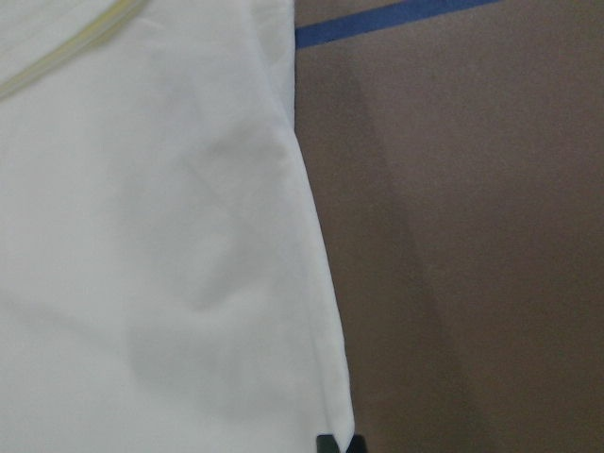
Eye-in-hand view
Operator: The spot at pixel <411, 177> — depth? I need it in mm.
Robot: 184
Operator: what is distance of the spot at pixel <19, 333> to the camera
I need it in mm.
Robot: 209
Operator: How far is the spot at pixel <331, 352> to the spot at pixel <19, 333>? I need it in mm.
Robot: 153
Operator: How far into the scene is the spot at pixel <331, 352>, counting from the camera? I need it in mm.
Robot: 170
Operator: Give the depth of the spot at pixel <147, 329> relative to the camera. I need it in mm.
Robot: 198
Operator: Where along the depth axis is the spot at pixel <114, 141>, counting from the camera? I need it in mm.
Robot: 209
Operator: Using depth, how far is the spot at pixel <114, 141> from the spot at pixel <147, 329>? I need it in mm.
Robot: 91
